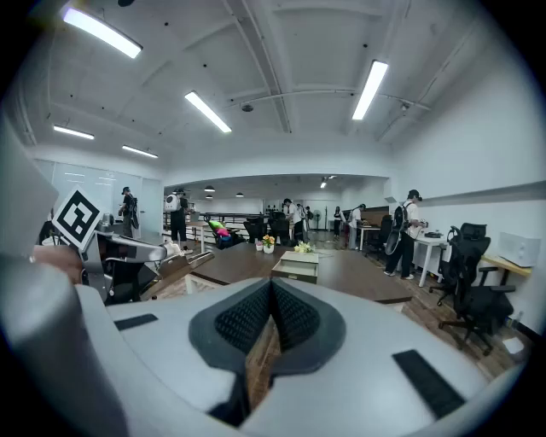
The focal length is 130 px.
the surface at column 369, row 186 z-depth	12.4ft
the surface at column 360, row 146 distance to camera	9.0ft
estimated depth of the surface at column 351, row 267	2.4ft
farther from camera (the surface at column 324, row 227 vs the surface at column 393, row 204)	the surface at column 324, row 227
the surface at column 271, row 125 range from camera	10.3ft
